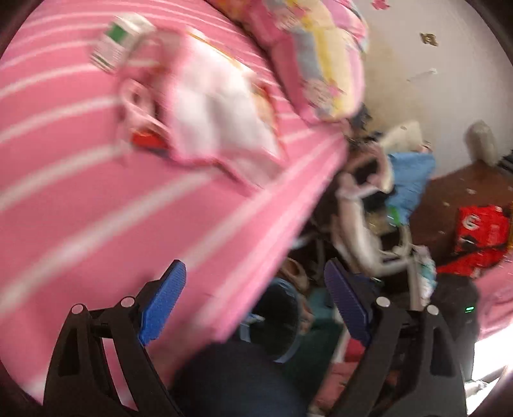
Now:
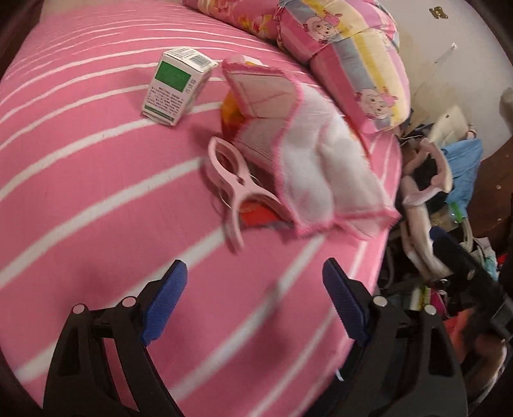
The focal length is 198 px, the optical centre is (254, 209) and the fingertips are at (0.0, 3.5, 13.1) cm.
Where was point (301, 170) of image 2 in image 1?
[187, 107]
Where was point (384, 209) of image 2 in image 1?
[263, 152]
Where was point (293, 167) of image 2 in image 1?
[180, 103]
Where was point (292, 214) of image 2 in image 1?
[173, 141]
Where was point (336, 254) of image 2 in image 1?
[220, 197]
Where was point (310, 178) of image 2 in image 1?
[195, 115]
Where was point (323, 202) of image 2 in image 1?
[203, 137]
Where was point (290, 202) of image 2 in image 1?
[172, 131]
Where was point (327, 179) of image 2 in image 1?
[217, 122]
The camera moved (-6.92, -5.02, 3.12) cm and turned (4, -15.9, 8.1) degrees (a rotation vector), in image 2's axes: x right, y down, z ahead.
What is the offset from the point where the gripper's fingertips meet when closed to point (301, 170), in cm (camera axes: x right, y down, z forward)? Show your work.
Match in image 1: (187, 107)
Lens distortion: too large to triangulate
Estimated depth ≈ 16.3 cm
Right of the camera ≈ 4.0 cm
Down from the camera ≈ -3.3 cm
From the fingertips = (right, down, depth) − fingertips = (4.0, -3.3, 16.3) − (0.0, 3.5, 13.1) = (4.0, -6.8, 3.2) cm
Between the fingers? no
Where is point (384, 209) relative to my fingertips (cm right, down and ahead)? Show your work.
Match in image 1: (263, 152)
Lens distortion: too large to triangulate
Estimated depth ≈ 16.3 cm
Right of the camera ≈ 12.7 cm
Down from the camera ≈ 0.1 cm
From the fingertips = (right, down, depth) − fingertips = (12.7, 0.1, 16.3) − (0.0, 3.5, 13.1) = (12.7, -3.4, 3.2) cm
Between the fingers? no
